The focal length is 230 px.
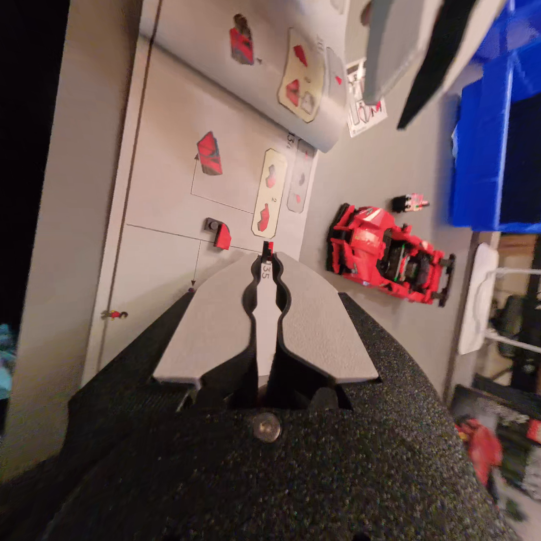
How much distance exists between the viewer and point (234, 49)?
0.116 meters

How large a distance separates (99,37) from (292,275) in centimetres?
13.9

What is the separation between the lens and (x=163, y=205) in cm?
12.5

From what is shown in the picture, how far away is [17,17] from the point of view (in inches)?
3.55

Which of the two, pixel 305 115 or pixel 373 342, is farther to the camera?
pixel 305 115

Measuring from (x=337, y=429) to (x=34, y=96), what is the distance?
0.536 feet

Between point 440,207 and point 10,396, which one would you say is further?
point 440,207

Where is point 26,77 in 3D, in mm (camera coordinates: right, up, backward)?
(-100, 79, -93)

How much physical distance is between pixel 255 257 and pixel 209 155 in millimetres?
70

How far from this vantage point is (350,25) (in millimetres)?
190

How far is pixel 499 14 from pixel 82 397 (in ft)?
1.610

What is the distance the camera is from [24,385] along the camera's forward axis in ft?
0.332

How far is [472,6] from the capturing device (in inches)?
3.77

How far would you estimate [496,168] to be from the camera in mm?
281

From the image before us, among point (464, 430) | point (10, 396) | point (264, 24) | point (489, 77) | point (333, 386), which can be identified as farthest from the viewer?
point (464, 430)

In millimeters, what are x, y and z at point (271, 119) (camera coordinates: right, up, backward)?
(1, 104, -155)

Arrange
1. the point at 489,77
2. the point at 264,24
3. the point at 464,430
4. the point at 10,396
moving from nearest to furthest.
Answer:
1. the point at 10,396
2. the point at 264,24
3. the point at 489,77
4. the point at 464,430

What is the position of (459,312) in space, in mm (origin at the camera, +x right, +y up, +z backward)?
(361, -80, -433)

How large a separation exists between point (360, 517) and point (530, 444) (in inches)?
22.98

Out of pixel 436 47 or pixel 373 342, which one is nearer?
pixel 373 342

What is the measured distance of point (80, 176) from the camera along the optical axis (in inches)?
4.12

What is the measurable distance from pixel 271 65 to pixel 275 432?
16.9 cm

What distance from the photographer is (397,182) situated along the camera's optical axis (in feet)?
0.847
